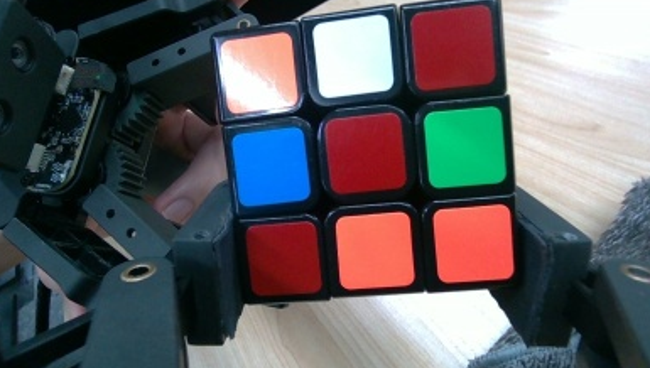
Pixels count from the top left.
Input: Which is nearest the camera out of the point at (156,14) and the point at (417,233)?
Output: Should be the point at (417,233).
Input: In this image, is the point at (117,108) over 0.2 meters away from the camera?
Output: No.
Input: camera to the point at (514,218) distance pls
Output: Its depth is about 0.072 meters.
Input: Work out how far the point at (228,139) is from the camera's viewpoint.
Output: That's 0.074 meters.
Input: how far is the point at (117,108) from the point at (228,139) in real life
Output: Around 0.078 meters.
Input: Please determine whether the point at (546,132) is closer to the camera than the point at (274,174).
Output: No.
